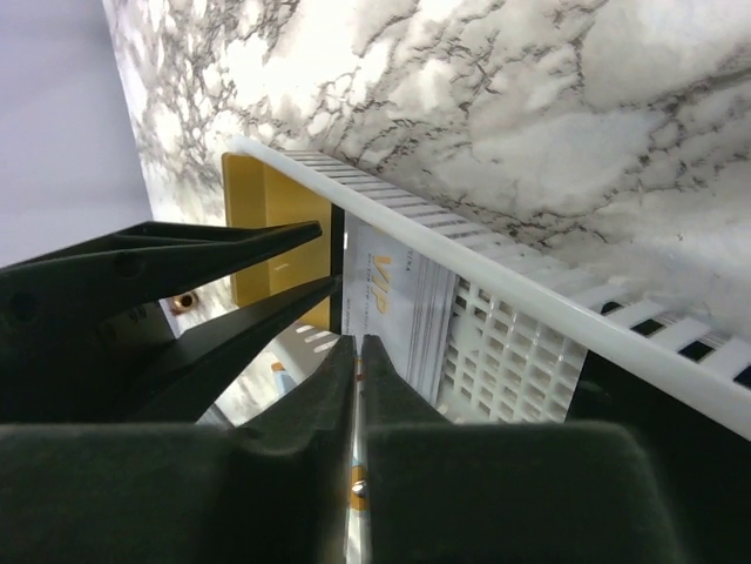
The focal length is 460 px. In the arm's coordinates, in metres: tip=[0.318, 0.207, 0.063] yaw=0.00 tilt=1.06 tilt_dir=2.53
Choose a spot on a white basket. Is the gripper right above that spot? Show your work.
White basket: at (548, 299)
Going straight down, the gripper lands at: (445, 317)
Gap right in the image ≈ 0.059 m
Gap up in the image ≈ 0.032 m
Image right, in the arm's axes = (cos(yaw), sin(yaw)) = (cos(0.00), sin(0.00)) = (1.000, 0.000)
Image up, in the arm's axes = (-sin(yaw), cos(yaw)) = (0.000, 1.000)
Move = gap right * image right + gap up * image up = 0.059 * (1.000, 0.000) + 0.032 * (0.000, 1.000) = (0.059, 0.032) m
Goal = tip + move = (0.318, 0.207) + (0.059, 0.032) = (0.377, 0.239) m
Length of the move = sqrt(0.059^2 + 0.032^2) = 0.067 m
Lined up (within 0.02 m)? 0.067 >= 0.02, so no
